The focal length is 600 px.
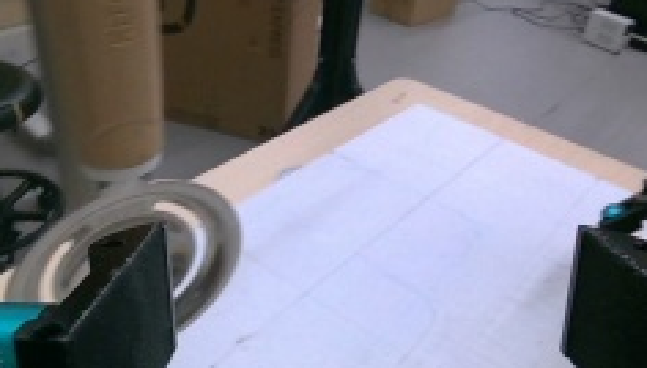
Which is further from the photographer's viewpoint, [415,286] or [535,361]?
[415,286]

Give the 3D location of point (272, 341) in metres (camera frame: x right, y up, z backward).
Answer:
(-0.039, -0.122, -0.452)

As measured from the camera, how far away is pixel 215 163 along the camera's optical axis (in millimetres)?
1818

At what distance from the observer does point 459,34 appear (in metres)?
3.038

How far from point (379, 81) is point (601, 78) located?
42.28 inches

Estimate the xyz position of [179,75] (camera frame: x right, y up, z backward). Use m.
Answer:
(-0.455, 0.339, -1.906)

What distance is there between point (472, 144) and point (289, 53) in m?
1.100

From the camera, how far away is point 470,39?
300.4cm

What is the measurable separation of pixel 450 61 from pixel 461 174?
214.8 centimetres

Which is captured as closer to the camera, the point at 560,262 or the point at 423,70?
the point at 560,262

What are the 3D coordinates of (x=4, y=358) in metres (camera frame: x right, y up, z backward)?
(-0.041, -0.022, -0.074)

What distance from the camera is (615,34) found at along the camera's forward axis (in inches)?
119.79

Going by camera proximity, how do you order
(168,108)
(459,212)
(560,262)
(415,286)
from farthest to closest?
(168,108) > (459,212) > (560,262) > (415,286)

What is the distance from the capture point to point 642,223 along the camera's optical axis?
50.1cm

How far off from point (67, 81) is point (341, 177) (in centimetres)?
49.2

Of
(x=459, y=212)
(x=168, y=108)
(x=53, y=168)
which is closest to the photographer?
(x=459, y=212)

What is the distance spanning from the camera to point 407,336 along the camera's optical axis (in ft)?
1.546

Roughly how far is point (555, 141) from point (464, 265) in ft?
1.077

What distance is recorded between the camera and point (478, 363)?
17.96 inches

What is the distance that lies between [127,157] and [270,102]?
1.688m

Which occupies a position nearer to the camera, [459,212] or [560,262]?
[560,262]

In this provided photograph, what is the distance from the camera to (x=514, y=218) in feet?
2.065

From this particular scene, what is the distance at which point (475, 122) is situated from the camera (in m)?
0.820
